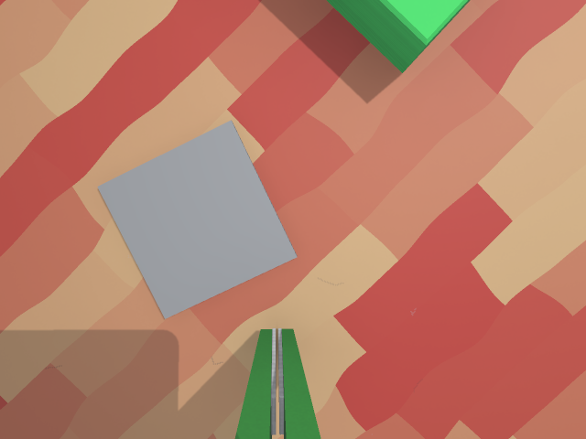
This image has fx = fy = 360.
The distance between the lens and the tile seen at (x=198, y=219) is 13.1 cm.
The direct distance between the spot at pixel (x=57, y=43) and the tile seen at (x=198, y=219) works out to 8.1 cm.
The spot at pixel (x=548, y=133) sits 12.8 cm from the camera.
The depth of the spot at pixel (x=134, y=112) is 13.1 cm.
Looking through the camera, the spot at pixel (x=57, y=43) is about 13.0 cm away.
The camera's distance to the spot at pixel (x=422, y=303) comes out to 13.4 cm.
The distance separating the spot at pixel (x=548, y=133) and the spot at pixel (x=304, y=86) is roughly 8.8 cm.
